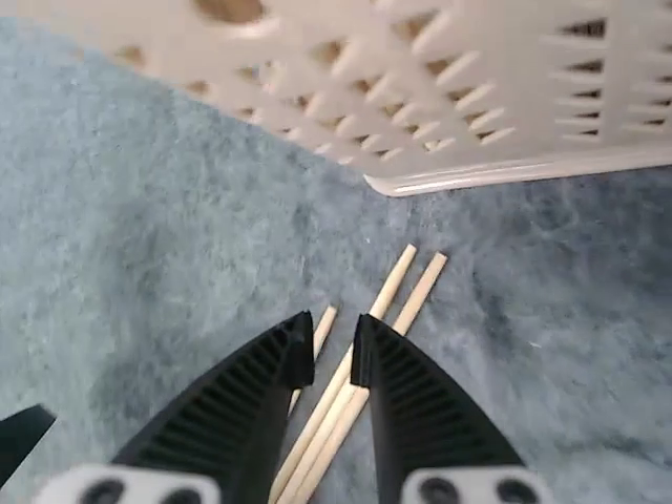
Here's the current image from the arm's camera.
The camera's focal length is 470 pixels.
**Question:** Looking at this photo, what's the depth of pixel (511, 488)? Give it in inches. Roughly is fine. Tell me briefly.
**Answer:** Looks like 3 in.

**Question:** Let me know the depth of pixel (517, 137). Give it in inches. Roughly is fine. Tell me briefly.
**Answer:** 5 in.

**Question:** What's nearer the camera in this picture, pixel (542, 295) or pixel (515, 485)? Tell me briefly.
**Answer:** Pixel (515, 485) is in front.

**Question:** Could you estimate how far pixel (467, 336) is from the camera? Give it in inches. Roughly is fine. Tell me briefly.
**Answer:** It's 7 in away.

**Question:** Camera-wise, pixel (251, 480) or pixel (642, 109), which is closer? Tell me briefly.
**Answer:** Going with pixel (251, 480).

